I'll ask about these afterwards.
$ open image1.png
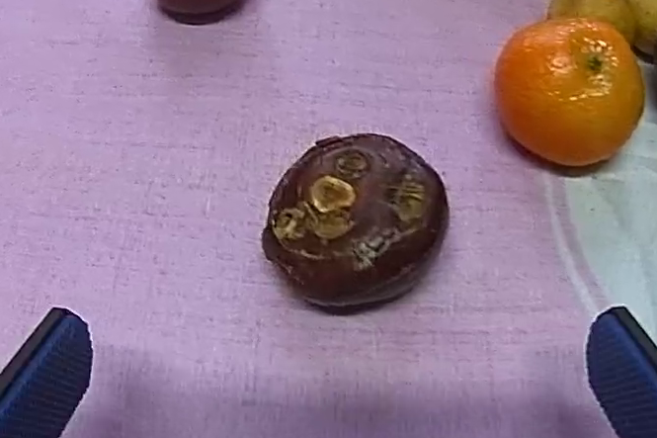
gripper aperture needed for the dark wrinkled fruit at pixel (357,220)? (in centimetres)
4.2cm

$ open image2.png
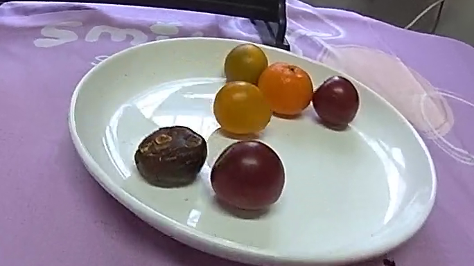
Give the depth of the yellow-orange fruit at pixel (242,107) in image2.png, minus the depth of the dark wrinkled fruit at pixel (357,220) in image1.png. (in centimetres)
15.6cm

